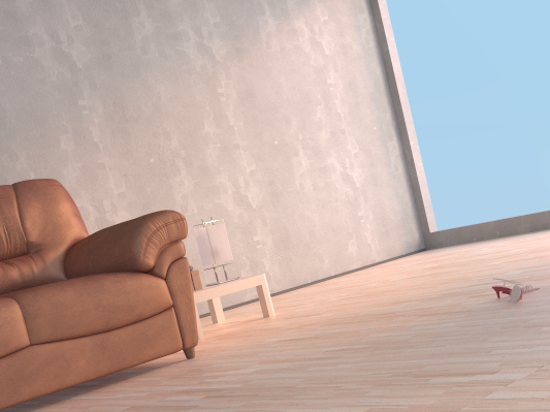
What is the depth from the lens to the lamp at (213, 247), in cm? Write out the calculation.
Edge pixels: (212, 219), (226, 281)
True span across the view: about 35.7 cm
Apparent span = sqrt((226 - 212)^2 + (281 - 219)^2) = 64 px
Focal length: about 920 px
Distance from the camera = focal length * true span / apparent span = 920 * 35.7 / 64 = 513.2 cm
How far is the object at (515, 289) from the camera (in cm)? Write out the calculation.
Edge pixels: (493, 281), (537, 290)
True span across the view: about 17.8 cm
Apparent span = sqrt((537 - 493)^2 + (290 - 281)^2) = 45 px
Distance from the camera = focal length * true span / apparent span = 920 * 17.8 / 45 = 363.9 cm
